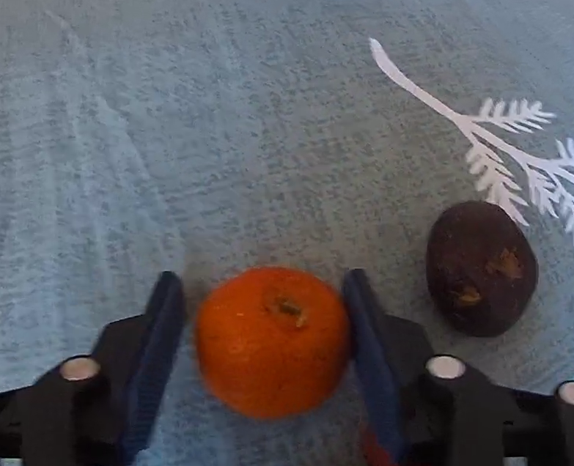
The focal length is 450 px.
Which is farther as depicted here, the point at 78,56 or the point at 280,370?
the point at 78,56

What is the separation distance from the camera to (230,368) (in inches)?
3.79

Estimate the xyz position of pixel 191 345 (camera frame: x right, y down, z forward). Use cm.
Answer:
(-2.7, 3.3, 12.4)

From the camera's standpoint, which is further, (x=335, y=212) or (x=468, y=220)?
(x=335, y=212)

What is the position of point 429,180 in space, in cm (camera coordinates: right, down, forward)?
(5.2, -1.8, 15.9)

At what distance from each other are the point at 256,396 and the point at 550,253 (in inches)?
4.72

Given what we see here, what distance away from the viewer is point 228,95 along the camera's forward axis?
0.17 metres

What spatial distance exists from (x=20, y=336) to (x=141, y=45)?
130 millimetres

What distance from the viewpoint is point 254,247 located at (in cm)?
14.0

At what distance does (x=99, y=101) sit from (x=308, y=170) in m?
0.09

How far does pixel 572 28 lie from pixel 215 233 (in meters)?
0.26

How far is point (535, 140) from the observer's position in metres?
0.17

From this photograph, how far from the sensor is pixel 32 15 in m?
0.18

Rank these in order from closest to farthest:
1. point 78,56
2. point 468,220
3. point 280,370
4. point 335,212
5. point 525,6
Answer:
point 280,370
point 468,220
point 335,212
point 78,56
point 525,6

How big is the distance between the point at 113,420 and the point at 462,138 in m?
0.16

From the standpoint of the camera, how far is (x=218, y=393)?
0.334 ft

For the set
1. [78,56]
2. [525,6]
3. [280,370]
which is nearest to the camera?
[280,370]

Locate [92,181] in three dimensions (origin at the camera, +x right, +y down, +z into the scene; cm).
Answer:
(-6.7, -1.6, 14.5)

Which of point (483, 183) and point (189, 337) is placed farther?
point (483, 183)

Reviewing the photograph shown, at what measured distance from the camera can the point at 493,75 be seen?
19.2 centimetres

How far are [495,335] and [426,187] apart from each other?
6.0cm

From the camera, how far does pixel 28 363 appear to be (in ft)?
0.37

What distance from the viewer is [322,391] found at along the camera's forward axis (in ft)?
0.34
